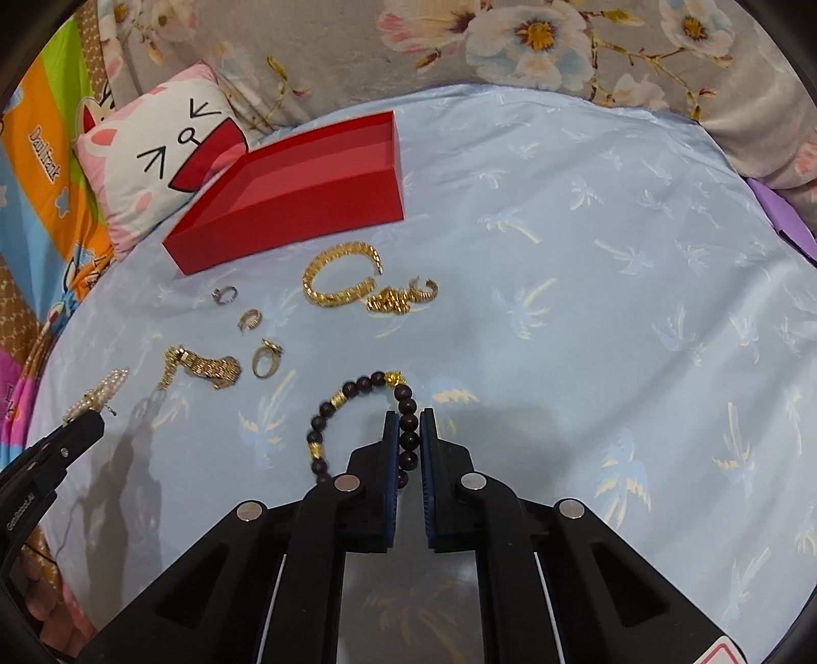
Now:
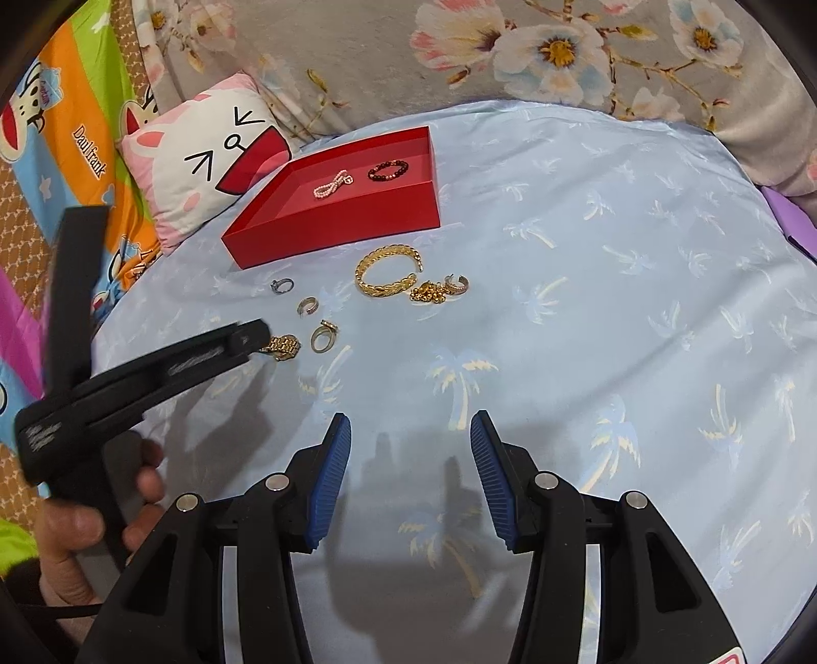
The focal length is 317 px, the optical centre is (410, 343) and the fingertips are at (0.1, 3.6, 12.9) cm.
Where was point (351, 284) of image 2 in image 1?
[298, 292]
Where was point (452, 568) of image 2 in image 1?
[432, 644]
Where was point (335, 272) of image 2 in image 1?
[281, 277]
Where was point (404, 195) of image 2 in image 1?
[362, 184]
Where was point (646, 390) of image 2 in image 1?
[657, 419]
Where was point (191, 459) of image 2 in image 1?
[136, 505]
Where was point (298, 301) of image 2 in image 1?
[239, 314]
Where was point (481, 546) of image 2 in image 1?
[464, 619]
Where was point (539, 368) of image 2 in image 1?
[529, 396]
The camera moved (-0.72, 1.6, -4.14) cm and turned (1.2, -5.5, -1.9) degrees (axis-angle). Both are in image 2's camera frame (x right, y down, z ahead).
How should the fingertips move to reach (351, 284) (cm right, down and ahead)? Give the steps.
Same point in image 1: (298, 292)
Lens distortion: too large to triangulate
Estimated depth ≈ 26.5 cm
Right of the camera ≈ -5.0 cm
Down from the camera ≈ -5.1 cm
Offset = (right, down, depth) − fingertips = (-5.0, -5.1, 26.5) − (0.1, 3.6, 12.9) = (-5.1, -8.7, 13.6) cm
Is that point where the fingertips would close? no
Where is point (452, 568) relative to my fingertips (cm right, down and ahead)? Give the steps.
Same point in image 1: (432, 644)
Lens distortion: too large to triangulate
Estimated depth ≈ 12.1 cm
Right of the camera ≈ 2.0 cm
Down from the camera ≈ 10.6 cm
Offset = (right, down, depth) − fingertips = (2.0, 10.6, 12.1) − (0.1, 3.6, 12.9) = (1.9, 7.0, -0.8) cm
Is that point where the fingertips would close? no
